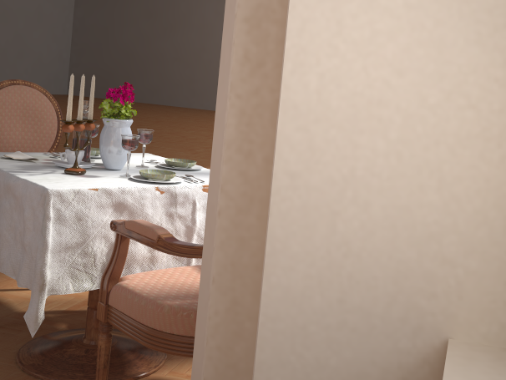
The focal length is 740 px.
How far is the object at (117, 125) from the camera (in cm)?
254.4
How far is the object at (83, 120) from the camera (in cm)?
236.9
